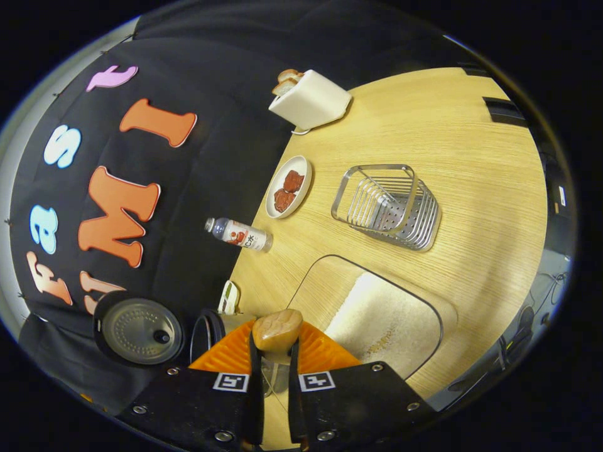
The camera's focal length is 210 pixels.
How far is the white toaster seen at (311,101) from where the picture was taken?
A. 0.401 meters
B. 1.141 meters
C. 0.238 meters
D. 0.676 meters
A

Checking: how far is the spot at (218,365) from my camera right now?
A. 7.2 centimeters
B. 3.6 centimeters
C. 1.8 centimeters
A

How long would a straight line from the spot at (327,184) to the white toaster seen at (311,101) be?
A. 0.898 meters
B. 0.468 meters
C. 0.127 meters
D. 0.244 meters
D

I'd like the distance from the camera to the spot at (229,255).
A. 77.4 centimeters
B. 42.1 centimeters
A

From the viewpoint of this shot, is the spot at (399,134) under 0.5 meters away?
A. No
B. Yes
B

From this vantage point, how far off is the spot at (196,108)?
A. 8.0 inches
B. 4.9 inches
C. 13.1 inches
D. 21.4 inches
D

